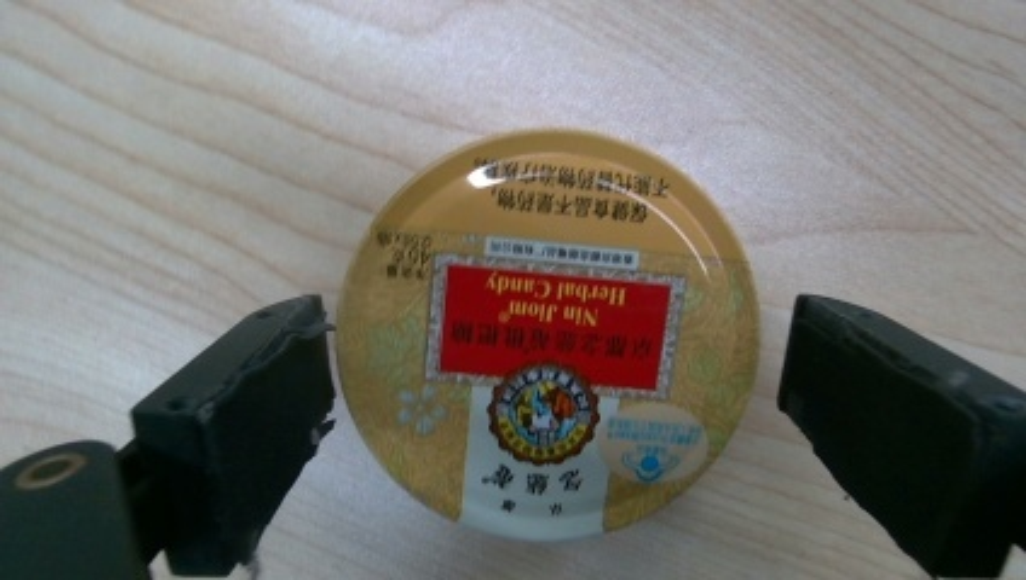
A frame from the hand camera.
Q1. Is the round tin at (550,308) small enough across to fit a 3 cm opening?
A1. No

